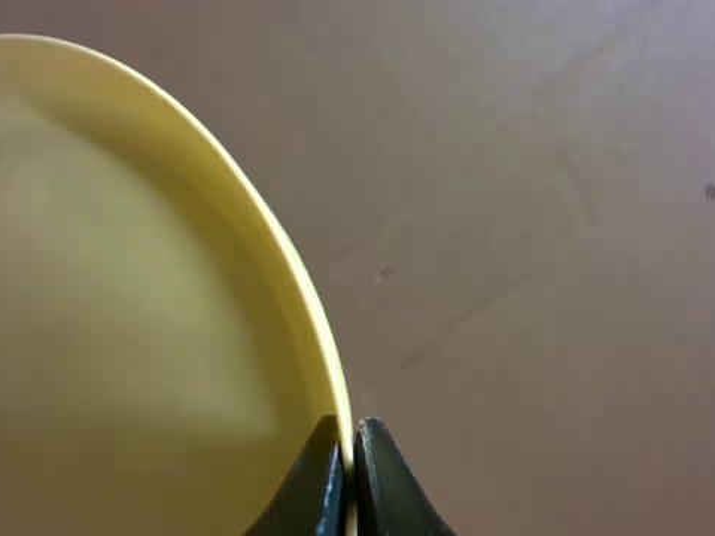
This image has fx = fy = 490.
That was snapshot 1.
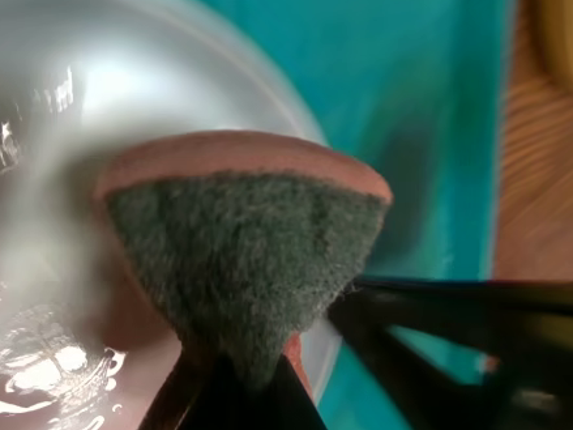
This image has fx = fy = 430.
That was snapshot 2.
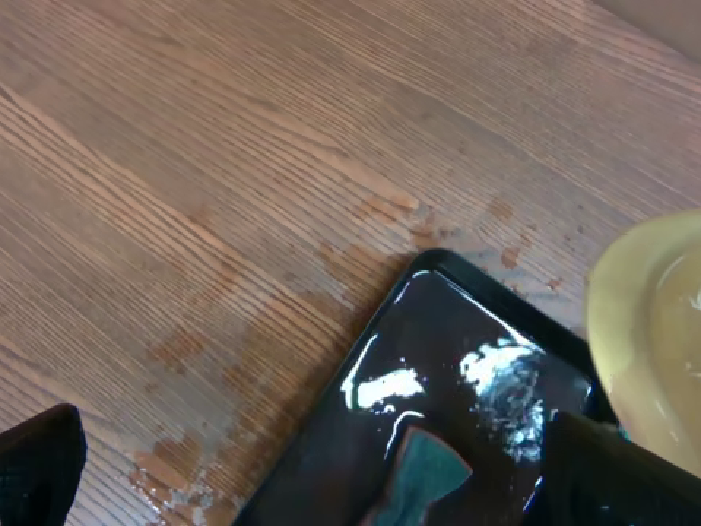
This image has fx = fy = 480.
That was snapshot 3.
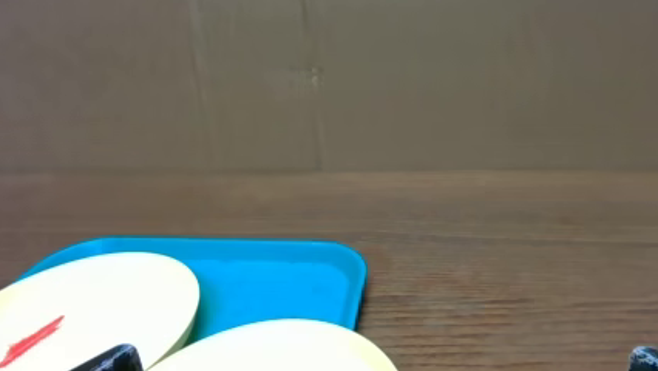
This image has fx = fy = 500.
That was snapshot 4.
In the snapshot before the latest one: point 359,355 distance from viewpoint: 37.1 centimeters
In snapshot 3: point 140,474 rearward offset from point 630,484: 26.9 centimeters
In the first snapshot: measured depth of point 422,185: 46.2 centimeters
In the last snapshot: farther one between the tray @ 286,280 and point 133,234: point 133,234
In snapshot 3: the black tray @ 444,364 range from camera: 37.5 centimeters
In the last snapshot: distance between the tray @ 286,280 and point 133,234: 21.0 centimeters
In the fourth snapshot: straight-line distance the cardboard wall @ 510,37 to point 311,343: 41.1 centimeters
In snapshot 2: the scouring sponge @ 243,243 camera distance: 8.4 centimeters
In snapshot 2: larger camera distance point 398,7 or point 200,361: point 398,7
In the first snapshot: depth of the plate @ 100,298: 12.4 centimeters
